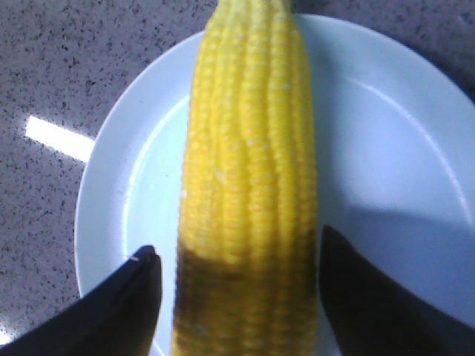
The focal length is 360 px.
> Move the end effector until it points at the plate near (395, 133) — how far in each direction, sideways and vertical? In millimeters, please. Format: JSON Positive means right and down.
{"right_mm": 54, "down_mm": -37}
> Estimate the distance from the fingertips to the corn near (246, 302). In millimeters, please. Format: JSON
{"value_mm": 13}
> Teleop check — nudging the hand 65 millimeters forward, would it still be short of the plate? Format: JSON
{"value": false}
